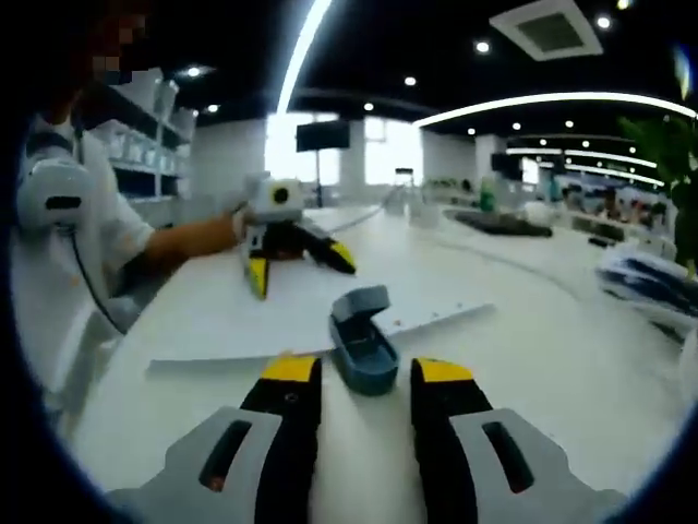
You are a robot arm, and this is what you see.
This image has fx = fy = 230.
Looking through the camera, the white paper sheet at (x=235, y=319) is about 18.0 cm away.
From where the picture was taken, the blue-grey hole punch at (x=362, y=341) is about 13.0 cm away.
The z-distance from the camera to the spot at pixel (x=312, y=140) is 211.5 cm.
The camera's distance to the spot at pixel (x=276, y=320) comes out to 18.2 cm.
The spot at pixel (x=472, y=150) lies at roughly 519.1 cm from the camera.
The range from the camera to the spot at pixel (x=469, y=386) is 7.6 cm.
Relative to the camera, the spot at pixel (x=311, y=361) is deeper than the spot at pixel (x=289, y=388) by 2.2 cm.
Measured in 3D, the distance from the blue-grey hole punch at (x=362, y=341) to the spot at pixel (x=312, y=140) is 238.1 cm.
